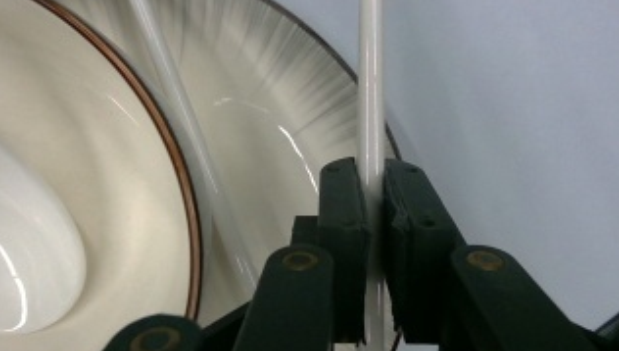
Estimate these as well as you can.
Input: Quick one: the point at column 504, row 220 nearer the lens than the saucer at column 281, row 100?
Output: no
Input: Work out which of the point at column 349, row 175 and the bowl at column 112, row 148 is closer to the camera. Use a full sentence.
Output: Out of the point at column 349, row 175 and the bowl at column 112, row 148, closest to the camera is the point at column 349, row 175.
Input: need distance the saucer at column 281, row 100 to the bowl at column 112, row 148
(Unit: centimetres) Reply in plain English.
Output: Straight-line distance, the saucer at column 281, row 100 to the bowl at column 112, row 148: 5.5 centimetres.
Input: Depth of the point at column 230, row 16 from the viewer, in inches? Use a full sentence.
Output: The range from the camera to the point at column 230, row 16 is 5.1 inches.
